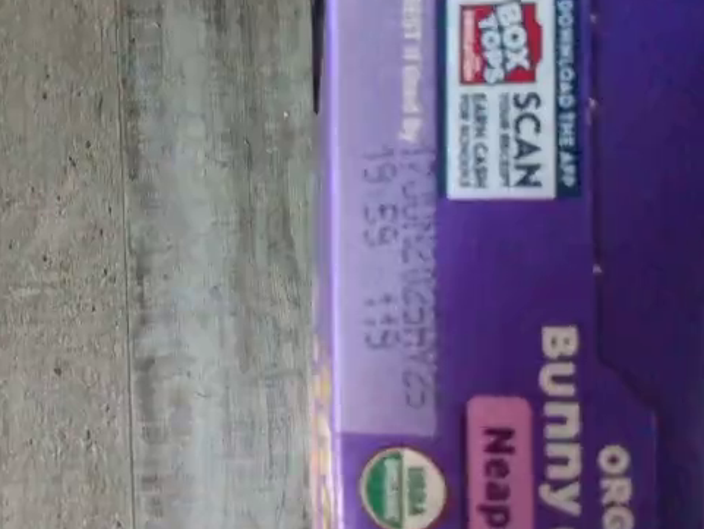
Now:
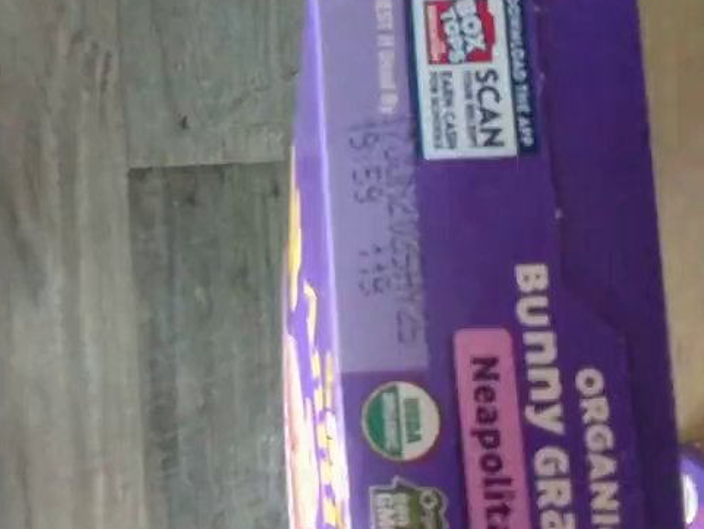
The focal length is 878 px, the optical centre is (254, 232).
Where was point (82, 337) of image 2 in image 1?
out of view
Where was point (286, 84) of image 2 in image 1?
[1, 215]
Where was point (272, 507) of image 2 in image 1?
out of view
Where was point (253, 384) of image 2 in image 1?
out of view
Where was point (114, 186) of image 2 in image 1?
out of view
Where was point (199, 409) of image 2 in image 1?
out of view
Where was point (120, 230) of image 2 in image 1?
out of view
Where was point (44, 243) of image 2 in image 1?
out of view
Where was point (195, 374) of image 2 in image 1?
out of view
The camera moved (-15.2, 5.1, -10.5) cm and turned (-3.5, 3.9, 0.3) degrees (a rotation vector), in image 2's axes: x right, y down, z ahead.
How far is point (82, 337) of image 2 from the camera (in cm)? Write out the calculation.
Same point in image 1: out of view, so can't triangulate
Depth by eye ~ 47.8 cm
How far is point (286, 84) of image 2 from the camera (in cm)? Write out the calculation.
Same point in image 1: (1, 215)
Lens distortion: small
Without the rotation = (1, 215) rotated by (3.5, -3.9, -0.3) degrees = (-66, 162)
Shift in x = -66 - 286 = -352 px
Pixels from centre = -66 - 254 = -320 px
Depth = (focal length * move right - pixels from centre * move ahead) / shift = (878 * (-15.2) - (-320) * (-10.5)) / (-352) = (-13345.6 - 3360) / (-352) = -16705.6 / (-352) = 47.5 cm
